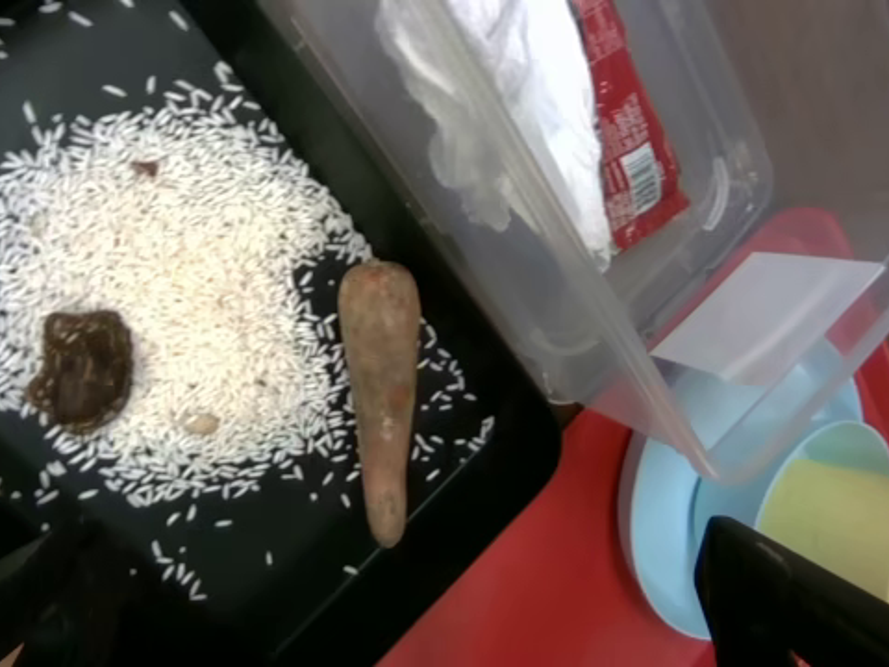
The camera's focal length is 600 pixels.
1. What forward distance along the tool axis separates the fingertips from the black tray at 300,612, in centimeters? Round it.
11
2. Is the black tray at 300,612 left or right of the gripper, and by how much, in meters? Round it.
0.05 to the left
